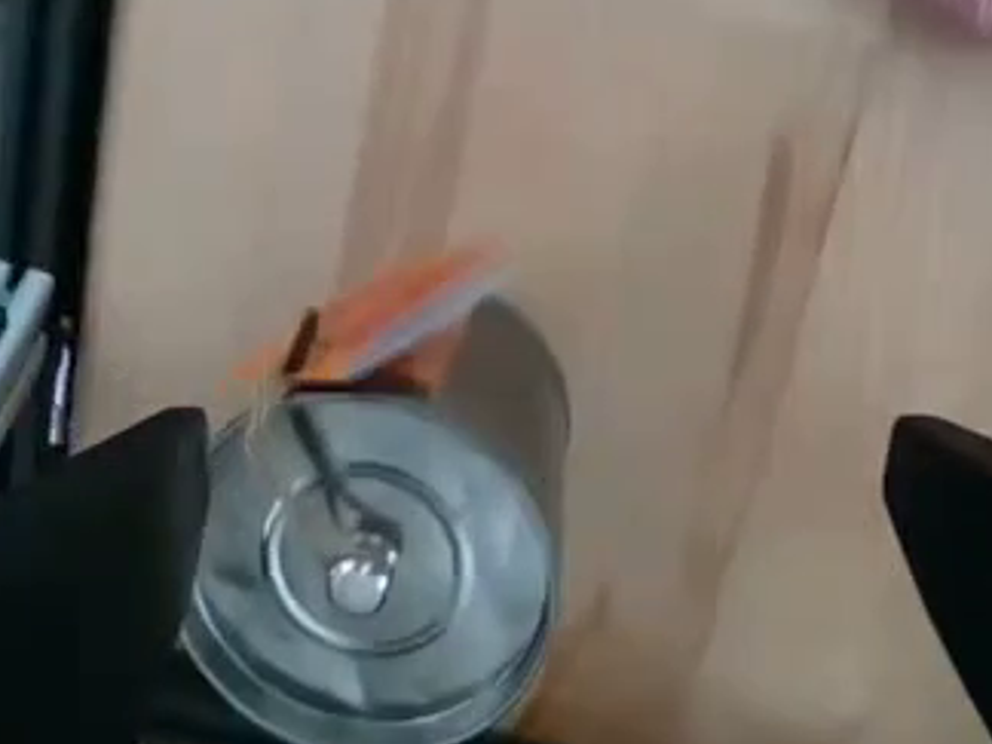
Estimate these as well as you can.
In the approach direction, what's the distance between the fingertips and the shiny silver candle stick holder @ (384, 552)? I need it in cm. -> 5.5
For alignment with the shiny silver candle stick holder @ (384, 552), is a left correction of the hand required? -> Yes
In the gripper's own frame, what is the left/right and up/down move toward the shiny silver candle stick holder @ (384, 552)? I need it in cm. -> left 2.5, down 5.2
